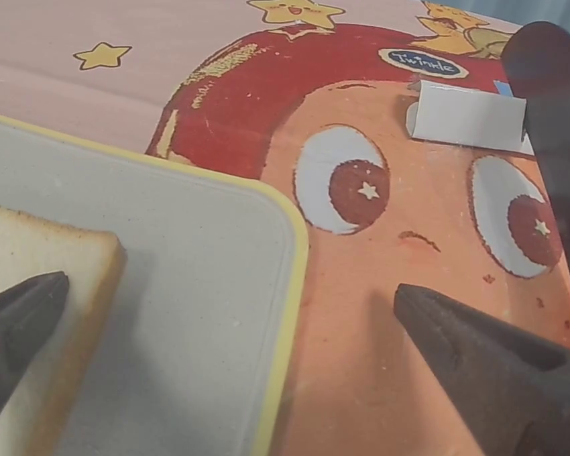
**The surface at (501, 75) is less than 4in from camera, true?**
No

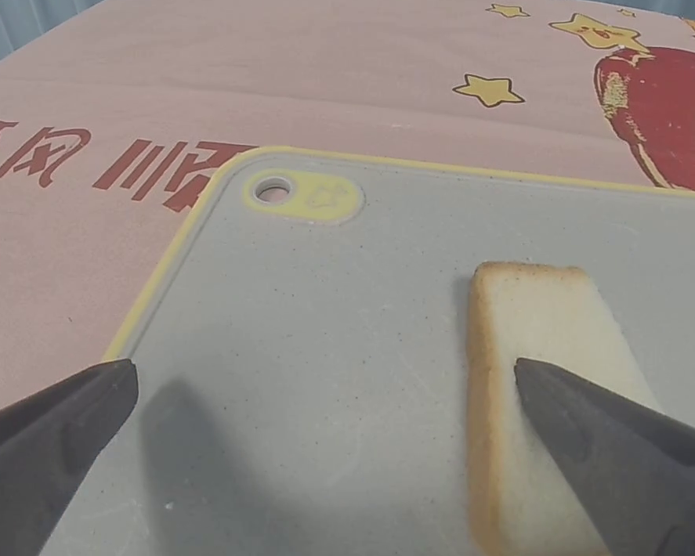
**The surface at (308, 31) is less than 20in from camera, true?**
Yes

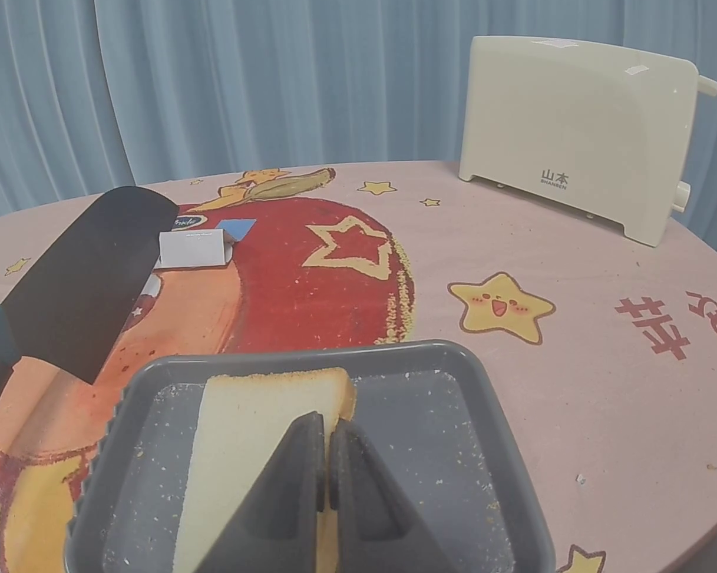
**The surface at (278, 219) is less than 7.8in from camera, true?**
No

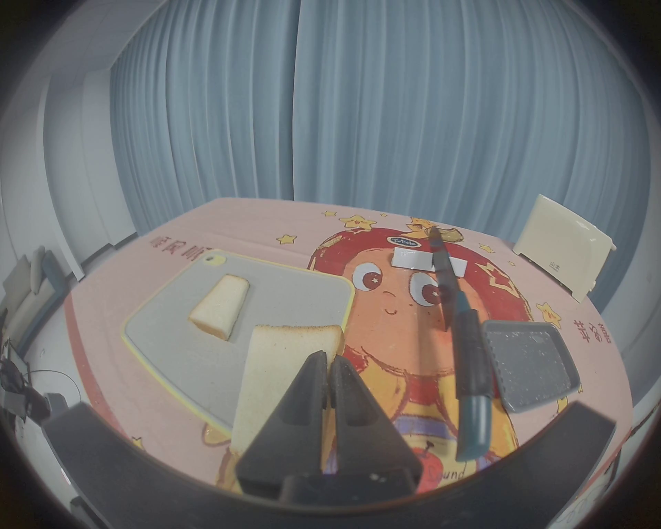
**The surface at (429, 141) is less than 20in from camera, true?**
No

